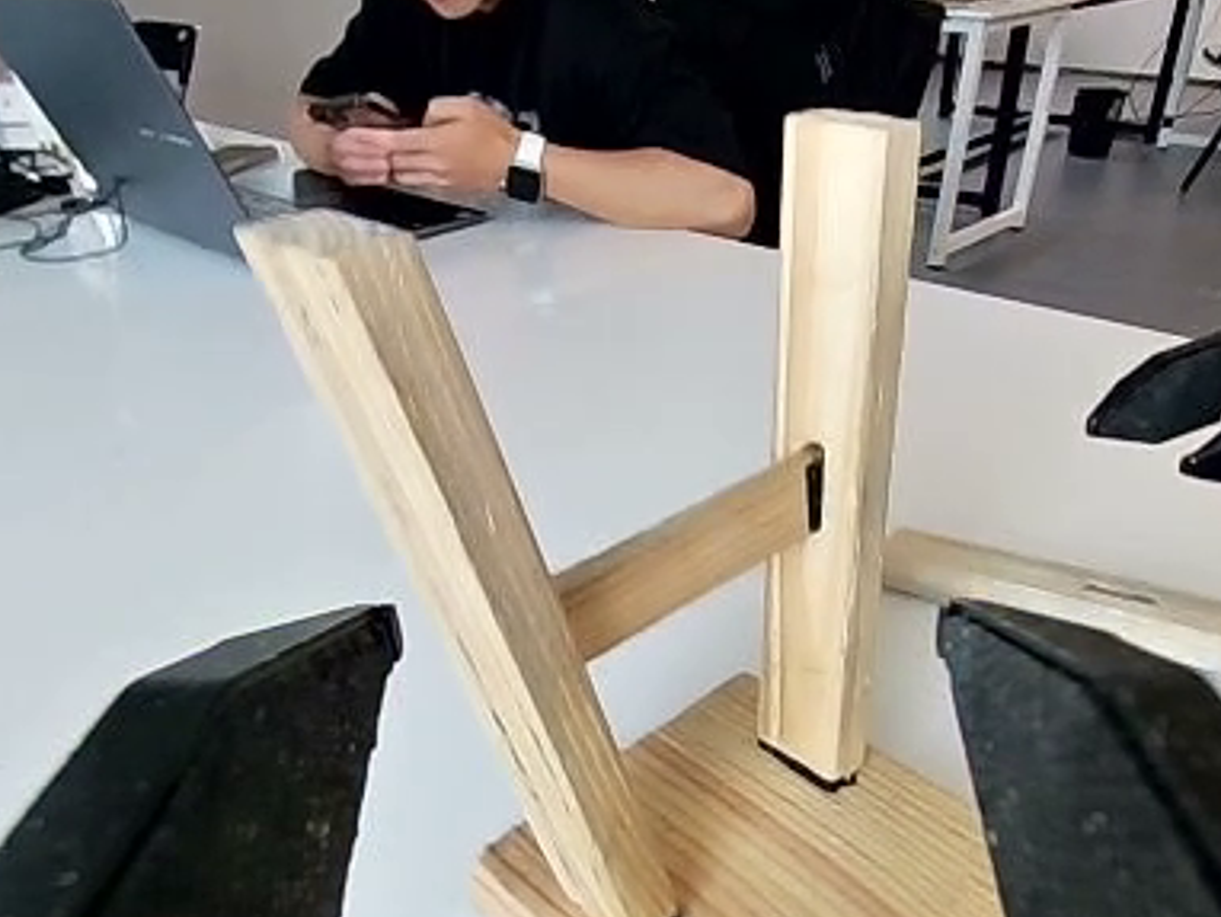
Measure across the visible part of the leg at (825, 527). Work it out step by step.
Physical size ≈ 20.3 cm
Edges: (808, 773), (855, 116)
Size in pixels = √((855 - 808)² + (773 - 116)²) = 659 px
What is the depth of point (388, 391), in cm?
18.4
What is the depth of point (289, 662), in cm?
7.9
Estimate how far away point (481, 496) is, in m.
0.202
